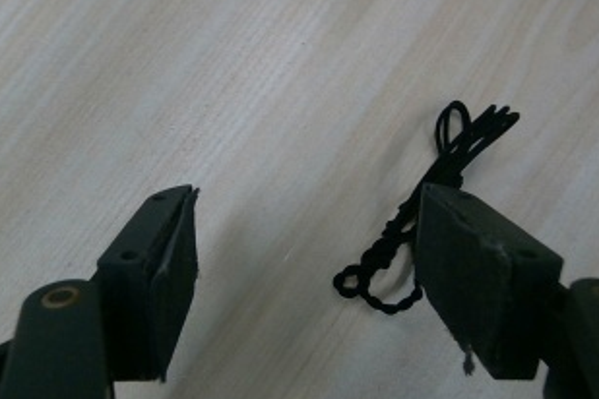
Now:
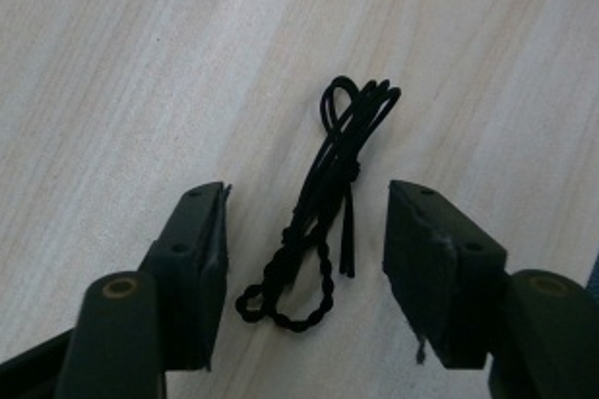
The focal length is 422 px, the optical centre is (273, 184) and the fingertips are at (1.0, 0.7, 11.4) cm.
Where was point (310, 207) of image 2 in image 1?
[413, 208]
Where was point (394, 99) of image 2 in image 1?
[509, 124]
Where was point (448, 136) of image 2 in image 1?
[543, 171]
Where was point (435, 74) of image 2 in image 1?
[538, 115]
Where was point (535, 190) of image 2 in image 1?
out of view
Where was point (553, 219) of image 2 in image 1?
out of view
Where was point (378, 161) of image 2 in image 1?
[477, 181]
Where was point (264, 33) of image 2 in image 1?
[393, 55]
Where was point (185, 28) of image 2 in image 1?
[326, 38]
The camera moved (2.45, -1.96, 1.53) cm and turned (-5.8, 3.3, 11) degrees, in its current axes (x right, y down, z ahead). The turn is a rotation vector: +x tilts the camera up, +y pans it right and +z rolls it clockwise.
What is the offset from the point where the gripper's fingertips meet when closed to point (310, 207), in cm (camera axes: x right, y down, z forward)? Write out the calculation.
In image 1: (413, 208)
Lens distortion: small
With the camera's turn undone = (413, 208) rotated by (5.8, -3.3, -11) degrees = (385, 141)
Disparity in x = 385 - 310 = 75 px
Pixels from centre = 385 - 273 = 112 px
Depth = (focal length * move right - pixels from centre * move ahead) / disparity = (422 * 2.45 - 112 * 1.53) / 75 = (1033.9 - 171.36) / 75 = 862.54 / 75 = 11.5 cm
Right of the camera = (x - centre x) * depth / focal length = (310 - 273) * 11.5 / 422 = 1.0 cm
Down from the camera = (y - centre y) * depth / focal length = (207 - 184) * 11.5 / 422 = 0.6 cm
Offset = (right, down, depth) - fingertips = (1.0, 0.6, 11.5) - (1.0, 0.7, 11.4) = (0.0, -0.1, 0.1) cm
Between the fingers? yes
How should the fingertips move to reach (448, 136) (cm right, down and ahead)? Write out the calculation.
In image 1: (543, 171)
Lens distortion: small
With the camera's turn undone = (543, 171) rotated by (5.8, -3.3, -11) degrees = (502, 81)
Disparity in y = 81 - 136 = -55 px
Pixels from centre = 81 - 184 = -103 px
Depth = (focal length * move down - pixels from centre * move ahead) / disparity = (422 * (-1.96) - (-103) * 1.53) / (-55) = (-827.12 - (-157.59)) / (-55) = -669.53 / (-55) = 12.2 cm
Right of the camera = (x - centre x) * depth / focal length = (448 - 273) * 12.2 / 422 = 5.1 cm
Down from the camera = (y - centre y) * depth / focal length = (136 - 184) * 12.2 / 422 = -1.4 cm
Offset = (right, down, depth) - fingertips = (5.1, -1.4, 12.2) - (1.0, 0.7, 11.4) = (4.1, -2.1, 0.8) cm
Between the fingers? maybe
